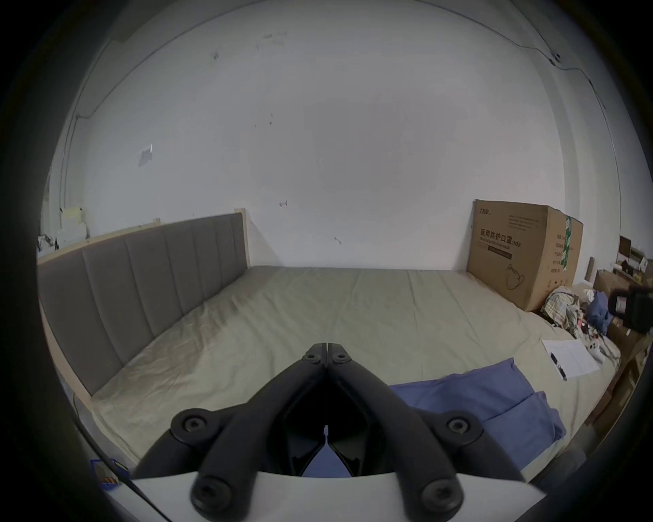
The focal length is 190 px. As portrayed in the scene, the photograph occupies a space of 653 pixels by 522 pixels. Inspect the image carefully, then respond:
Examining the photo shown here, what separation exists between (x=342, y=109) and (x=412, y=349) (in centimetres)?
124.7

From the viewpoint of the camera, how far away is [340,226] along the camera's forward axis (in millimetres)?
1133

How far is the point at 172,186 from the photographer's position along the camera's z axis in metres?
1.130

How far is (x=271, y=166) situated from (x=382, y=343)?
3.631 feet

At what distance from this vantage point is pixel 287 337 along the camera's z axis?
53.6 cm

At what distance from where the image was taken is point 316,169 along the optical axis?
1.045 m

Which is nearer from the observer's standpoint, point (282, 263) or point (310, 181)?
point (310, 181)

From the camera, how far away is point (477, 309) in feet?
2.087

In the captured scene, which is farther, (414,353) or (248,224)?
(248,224)

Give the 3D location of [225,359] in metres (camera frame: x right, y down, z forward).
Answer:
(-0.269, 0.259, 0.423)

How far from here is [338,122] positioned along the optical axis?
945 mm

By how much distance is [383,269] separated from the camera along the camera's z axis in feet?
3.762

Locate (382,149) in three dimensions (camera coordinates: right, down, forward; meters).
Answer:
(0.321, -0.653, 0.974)

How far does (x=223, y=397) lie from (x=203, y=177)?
1.356 m

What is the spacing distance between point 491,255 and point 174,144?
236.6 cm

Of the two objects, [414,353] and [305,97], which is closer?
[414,353]

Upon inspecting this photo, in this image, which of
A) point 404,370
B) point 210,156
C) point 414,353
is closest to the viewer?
point 404,370

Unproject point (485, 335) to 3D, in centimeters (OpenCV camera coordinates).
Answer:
(53.4, 25.0, 47.2)

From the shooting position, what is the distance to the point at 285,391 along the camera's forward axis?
6.3cm

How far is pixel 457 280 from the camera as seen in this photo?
954 mm

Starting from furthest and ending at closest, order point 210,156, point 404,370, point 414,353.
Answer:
point 210,156 → point 414,353 → point 404,370

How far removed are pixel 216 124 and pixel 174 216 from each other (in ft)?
2.577

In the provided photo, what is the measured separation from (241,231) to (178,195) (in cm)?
72.0
